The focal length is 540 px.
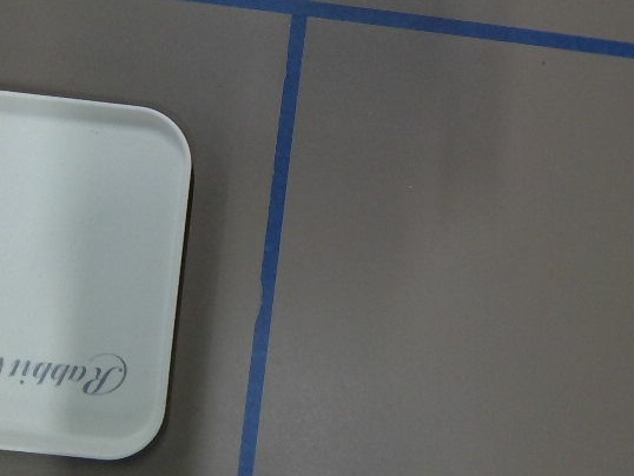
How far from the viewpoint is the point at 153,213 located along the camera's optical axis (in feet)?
1.157

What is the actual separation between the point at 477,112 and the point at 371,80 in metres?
0.073

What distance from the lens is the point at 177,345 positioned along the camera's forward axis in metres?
0.360

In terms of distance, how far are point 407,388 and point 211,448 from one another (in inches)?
5.39

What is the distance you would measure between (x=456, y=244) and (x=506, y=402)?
0.113 meters

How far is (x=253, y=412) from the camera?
1.198 ft

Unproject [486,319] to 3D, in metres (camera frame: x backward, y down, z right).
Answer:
(-0.362, 0.055, 0.113)

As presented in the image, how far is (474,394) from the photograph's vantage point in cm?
36.5

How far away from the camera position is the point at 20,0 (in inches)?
13.61

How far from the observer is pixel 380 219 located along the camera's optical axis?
357 millimetres

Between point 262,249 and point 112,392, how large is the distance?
0.136 meters

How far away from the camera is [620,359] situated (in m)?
0.364

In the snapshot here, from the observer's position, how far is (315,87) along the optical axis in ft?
1.150

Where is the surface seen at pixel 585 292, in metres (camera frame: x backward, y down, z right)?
(-0.361, 0.037, 0.180)

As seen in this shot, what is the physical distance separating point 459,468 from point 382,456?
5.3cm

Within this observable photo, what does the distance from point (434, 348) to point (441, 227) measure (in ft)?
0.264

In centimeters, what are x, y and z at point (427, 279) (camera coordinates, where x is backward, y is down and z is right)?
(-36.0, 2.8, 7.3)

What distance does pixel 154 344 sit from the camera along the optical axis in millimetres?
359
